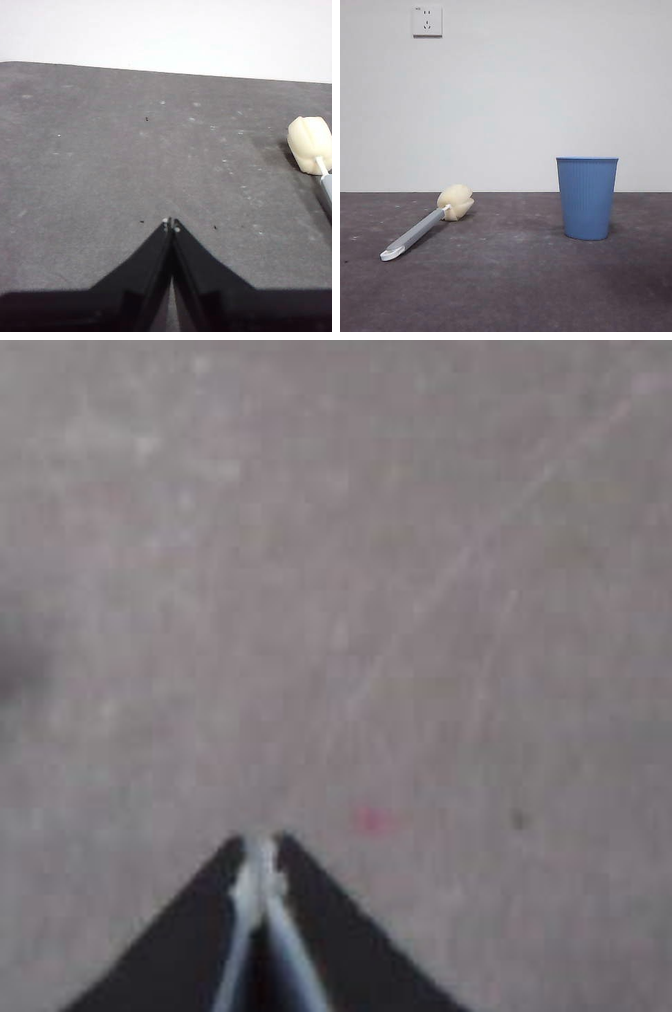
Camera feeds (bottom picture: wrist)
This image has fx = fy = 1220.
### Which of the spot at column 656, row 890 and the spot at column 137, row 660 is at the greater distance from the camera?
the spot at column 137, row 660

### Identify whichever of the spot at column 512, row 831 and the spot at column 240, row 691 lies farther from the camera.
the spot at column 240, row 691

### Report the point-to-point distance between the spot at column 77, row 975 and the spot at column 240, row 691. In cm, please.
approximately 10.9 cm

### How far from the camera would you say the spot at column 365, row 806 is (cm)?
approximately 32.3 cm

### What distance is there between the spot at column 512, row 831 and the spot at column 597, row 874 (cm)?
approximately 2.4 cm

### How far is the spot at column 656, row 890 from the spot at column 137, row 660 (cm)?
approximately 17.8 cm

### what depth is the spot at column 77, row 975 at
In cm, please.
approximately 28.9 cm

